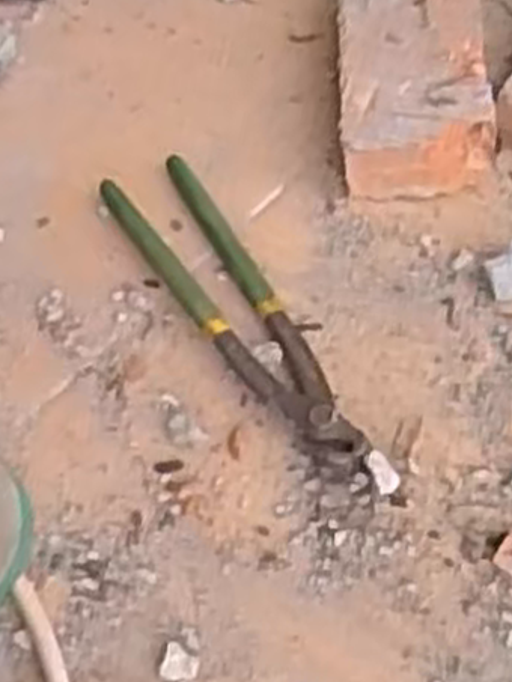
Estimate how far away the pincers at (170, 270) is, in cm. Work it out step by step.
Opposite edges: (114, 181), (318, 460)
Actual size ≈ 17.8 cm
Size in the image = sqrt((318 - 114)^2 + (460 - 181)^2) = 346 px
Focal length ≈ 1170 px
Distance = focal length * actual size / size in the image = 1170 * 17.8 / 346 = 60.2 cm
